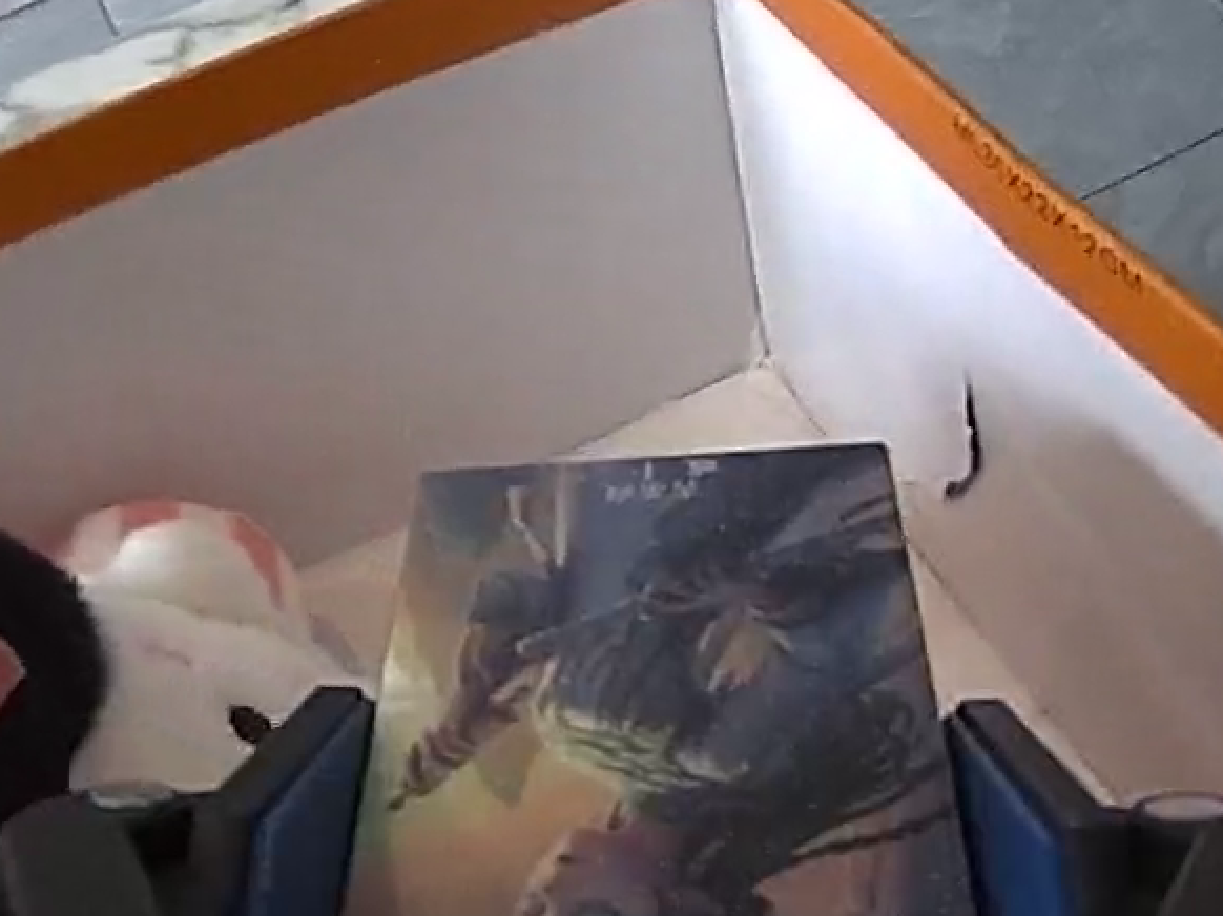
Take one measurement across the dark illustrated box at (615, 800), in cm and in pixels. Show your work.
Physical span ≈ 4.8 cm
Edges: (368, 800), (955, 800)
Span in the image = 955 − 368 = 587 px
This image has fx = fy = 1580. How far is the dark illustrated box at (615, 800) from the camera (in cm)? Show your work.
Depth = focal length × physical span / span in the image = 1580 × 4.8 / 587 = 12.9 cm
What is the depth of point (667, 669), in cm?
13.3
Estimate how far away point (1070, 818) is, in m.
0.10
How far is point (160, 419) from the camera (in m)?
0.27
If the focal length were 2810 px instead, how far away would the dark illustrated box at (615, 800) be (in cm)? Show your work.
Depth = focal length × physical span / span in the image = 2810 × 4.8 / 587 = 23.0 cm
